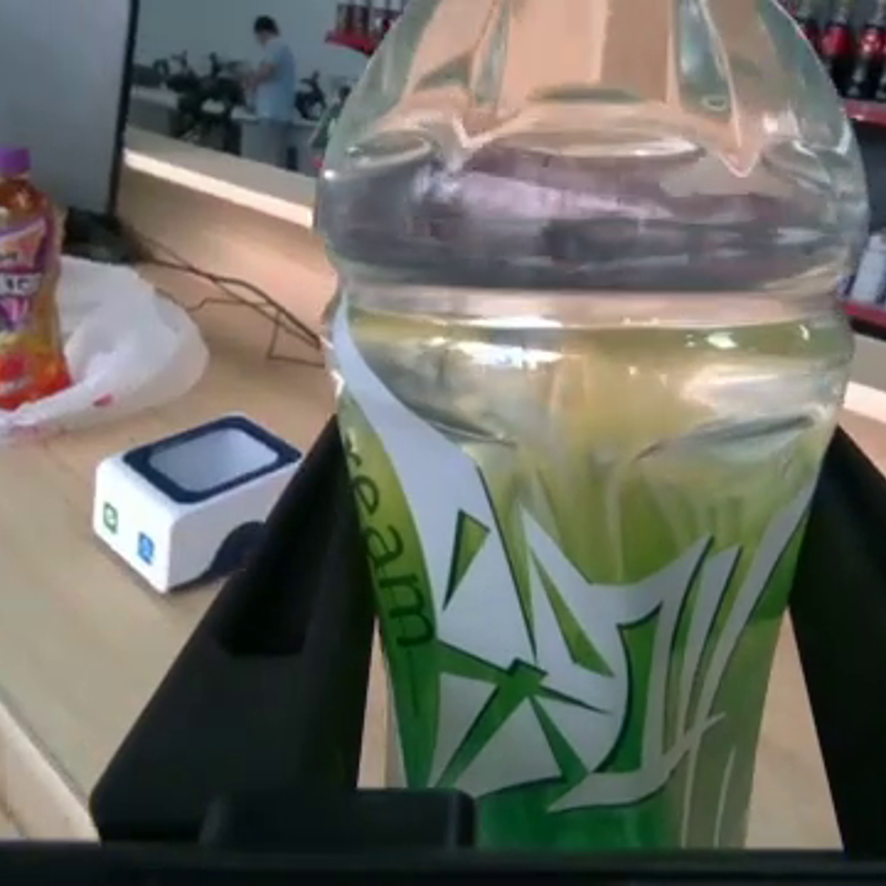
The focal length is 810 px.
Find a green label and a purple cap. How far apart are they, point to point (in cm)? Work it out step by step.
Green label: at (579, 673), depth ≈ 9.3 cm
Purple cap: at (6, 161), depth ≈ 60.8 cm
Difference across the image ≈ 46.6 cm
Depth difference = 60.8 - 9.3 = 51.5 cm
Total distance = √(difference across the image² + depth difference²) = √(46.6² + 51.5²) = 69.5 cm
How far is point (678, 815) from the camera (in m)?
0.103
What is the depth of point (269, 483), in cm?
51.5
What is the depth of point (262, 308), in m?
0.983
